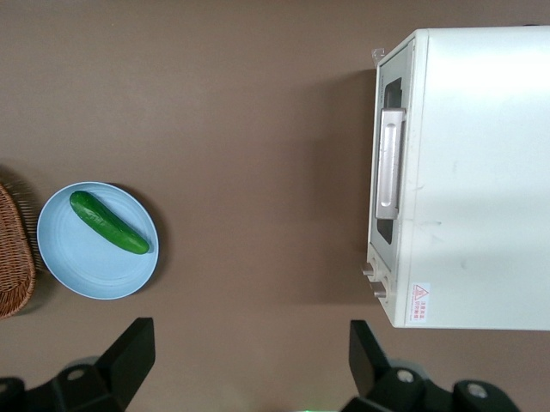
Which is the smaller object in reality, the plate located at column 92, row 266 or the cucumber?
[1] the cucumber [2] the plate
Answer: 1
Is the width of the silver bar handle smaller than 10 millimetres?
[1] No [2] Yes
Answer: 1
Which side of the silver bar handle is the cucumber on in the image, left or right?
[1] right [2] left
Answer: 2
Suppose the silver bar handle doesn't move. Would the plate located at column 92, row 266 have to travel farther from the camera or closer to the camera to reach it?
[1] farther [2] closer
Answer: 2
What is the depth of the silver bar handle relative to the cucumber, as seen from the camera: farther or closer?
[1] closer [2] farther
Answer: 1
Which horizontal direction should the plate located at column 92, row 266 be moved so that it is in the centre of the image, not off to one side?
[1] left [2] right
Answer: 2
